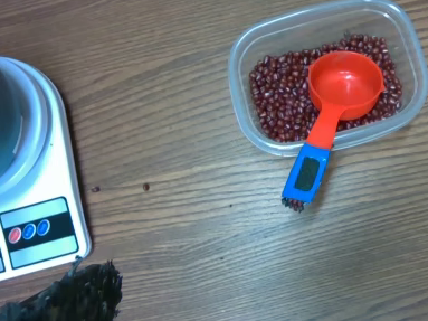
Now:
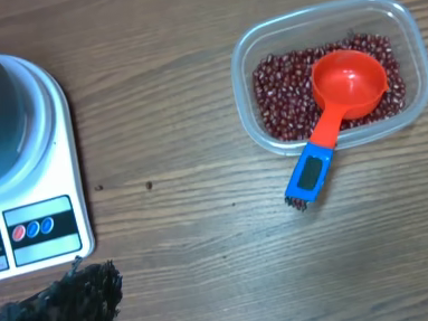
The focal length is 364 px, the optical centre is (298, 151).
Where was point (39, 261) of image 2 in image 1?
[35, 263]
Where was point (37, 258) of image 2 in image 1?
[33, 261]
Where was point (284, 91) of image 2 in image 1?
[281, 92]
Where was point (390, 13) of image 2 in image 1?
[386, 15]
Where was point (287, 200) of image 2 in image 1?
[284, 201]
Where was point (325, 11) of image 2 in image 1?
[322, 12]
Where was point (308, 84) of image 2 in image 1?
[305, 85]
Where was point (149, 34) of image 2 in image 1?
[145, 35]
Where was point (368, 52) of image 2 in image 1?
[364, 52]
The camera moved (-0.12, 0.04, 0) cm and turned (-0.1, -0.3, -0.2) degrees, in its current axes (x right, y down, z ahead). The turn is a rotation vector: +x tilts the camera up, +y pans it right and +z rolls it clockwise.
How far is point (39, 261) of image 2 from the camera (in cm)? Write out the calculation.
Same point in image 1: (35, 263)
Lens distortion: too large to triangulate
Estimated depth ~ 34.5 cm
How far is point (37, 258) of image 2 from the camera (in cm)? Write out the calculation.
Same point in image 1: (33, 261)
Lens distortion: small
With the camera's turn undone = (33, 261) rotated by (0.1, 0.3, 0.2) degrees = (36, 259)
Shift in x = 36 - 37 = -1 px, too small to triangulate
Estimated depth ~ 34.5 cm
